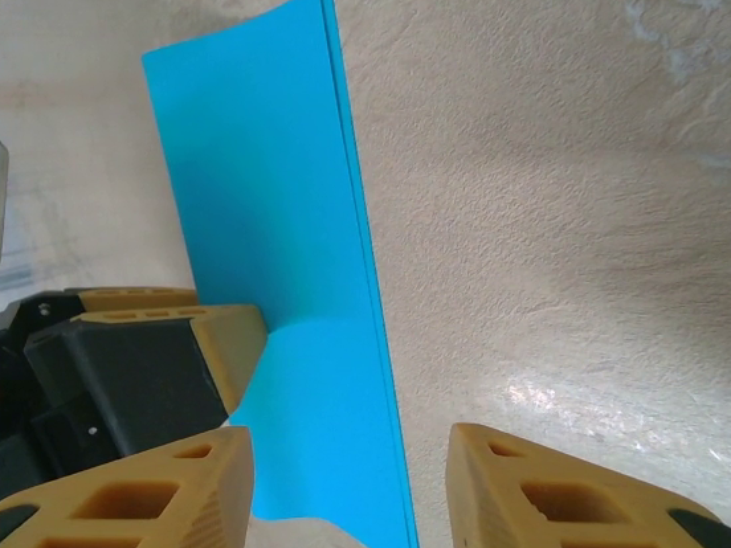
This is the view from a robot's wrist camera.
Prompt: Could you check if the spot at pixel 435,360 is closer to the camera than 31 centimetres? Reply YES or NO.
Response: YES

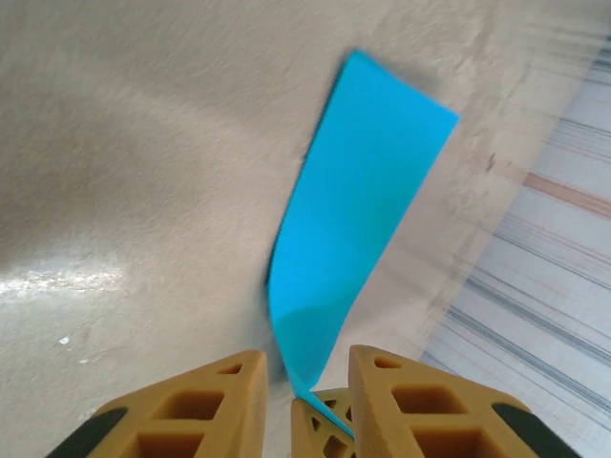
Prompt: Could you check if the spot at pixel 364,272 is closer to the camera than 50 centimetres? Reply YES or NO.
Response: YES

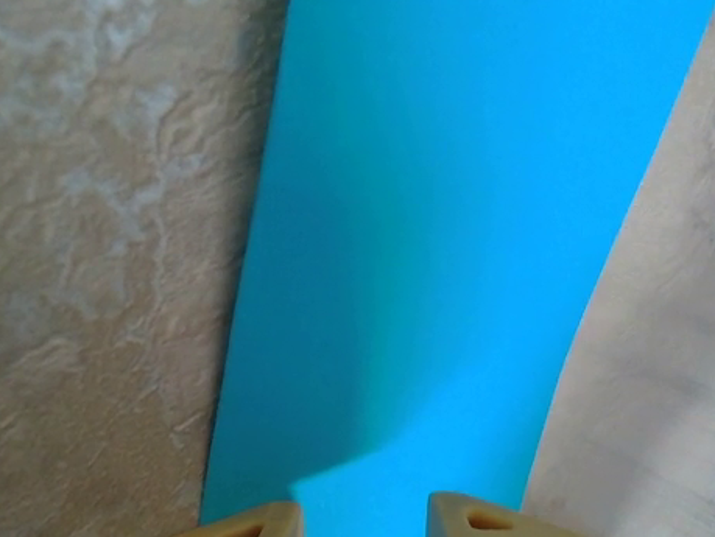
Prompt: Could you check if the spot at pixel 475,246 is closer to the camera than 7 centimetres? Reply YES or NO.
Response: NO

